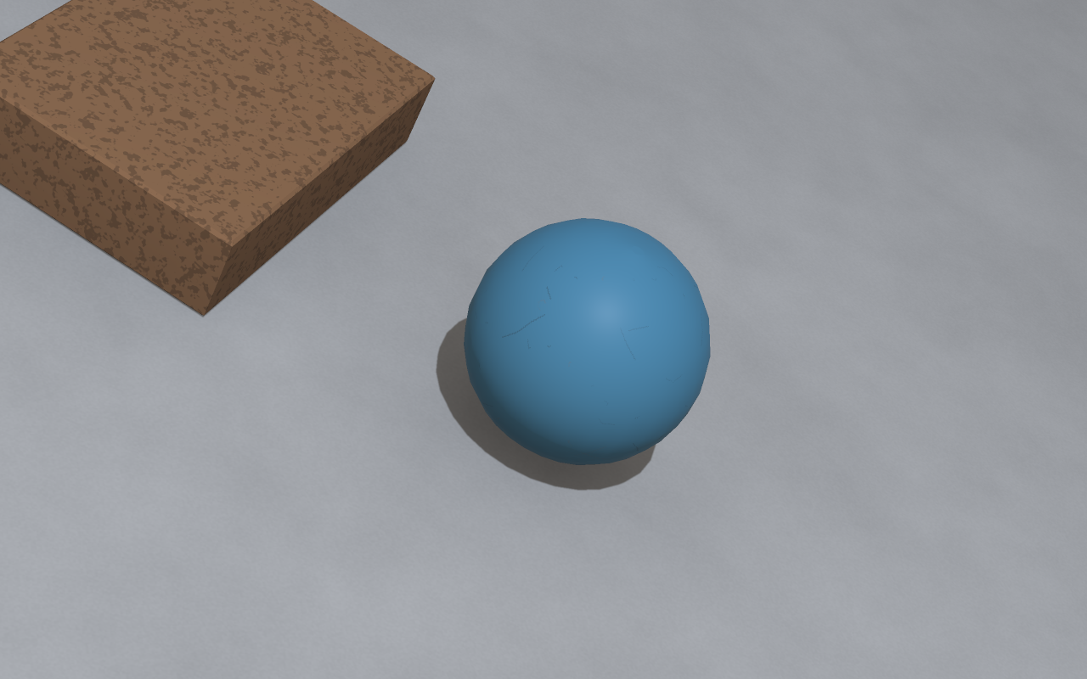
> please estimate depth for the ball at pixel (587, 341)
approximately 493 millimeters
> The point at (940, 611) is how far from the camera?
approximately 547 millimeters
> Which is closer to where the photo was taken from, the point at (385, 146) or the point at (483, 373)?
the point at (483, 373)
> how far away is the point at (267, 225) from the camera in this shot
approximately 524 millimeters
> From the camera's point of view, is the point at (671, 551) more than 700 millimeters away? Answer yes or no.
no
